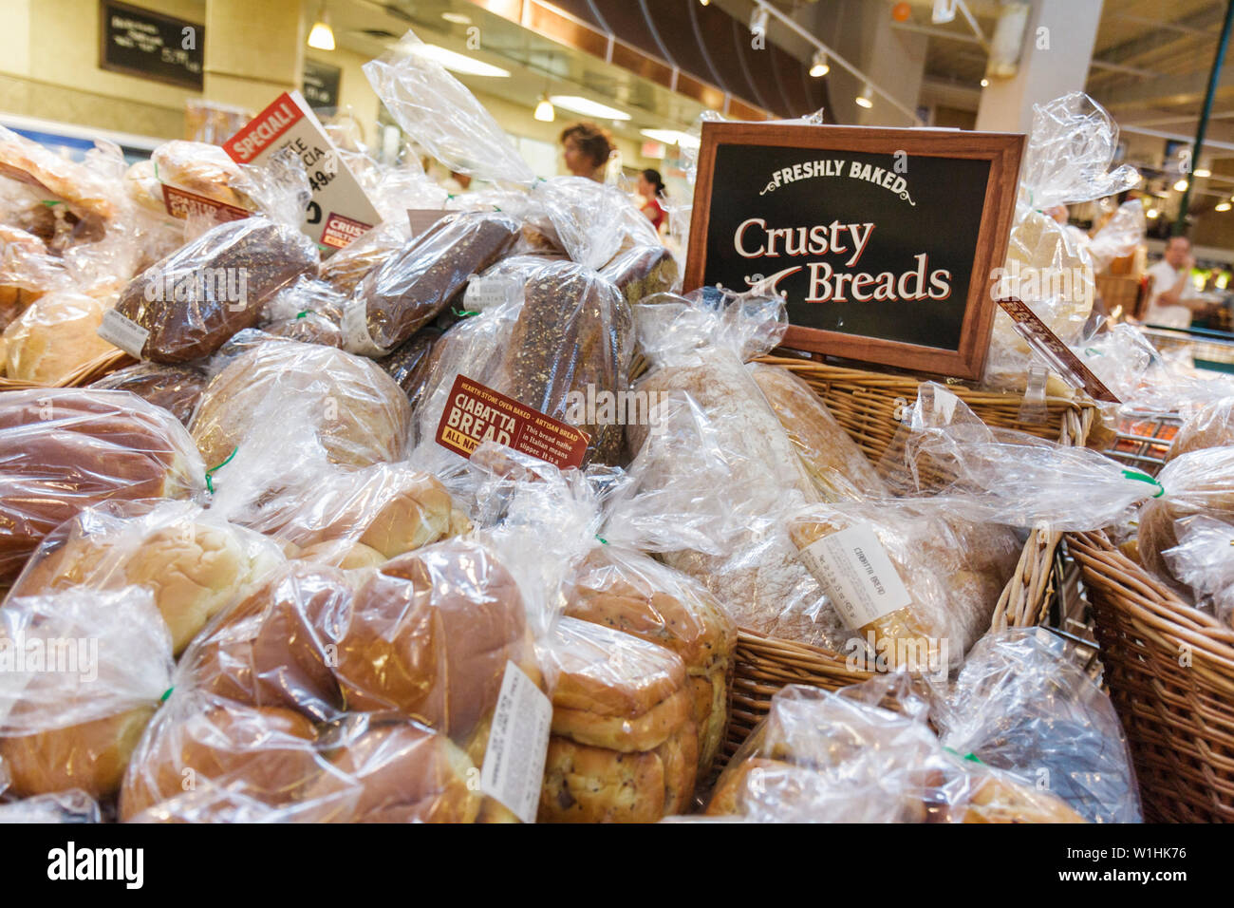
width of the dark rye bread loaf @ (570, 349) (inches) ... 4.8
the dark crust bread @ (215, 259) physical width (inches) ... 3.9
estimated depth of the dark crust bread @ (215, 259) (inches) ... 42.3
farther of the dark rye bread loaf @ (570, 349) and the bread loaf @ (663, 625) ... dark rye bread loaf
